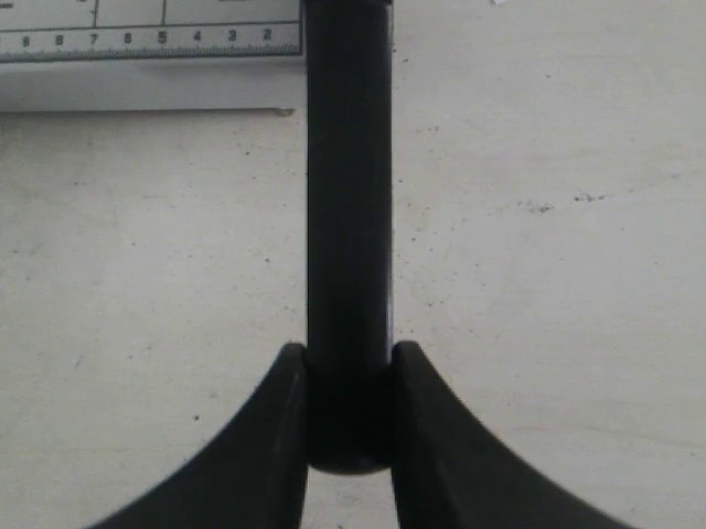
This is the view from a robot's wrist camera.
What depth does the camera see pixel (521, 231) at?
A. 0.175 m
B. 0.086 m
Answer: A
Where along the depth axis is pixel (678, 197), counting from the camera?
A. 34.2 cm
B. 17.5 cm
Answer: B
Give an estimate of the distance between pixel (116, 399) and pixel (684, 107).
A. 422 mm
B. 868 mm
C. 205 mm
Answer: C
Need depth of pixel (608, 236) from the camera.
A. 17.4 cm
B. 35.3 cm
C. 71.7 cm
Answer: A
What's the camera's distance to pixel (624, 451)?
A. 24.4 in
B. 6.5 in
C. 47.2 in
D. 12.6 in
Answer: B
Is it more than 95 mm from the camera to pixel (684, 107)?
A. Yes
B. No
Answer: A
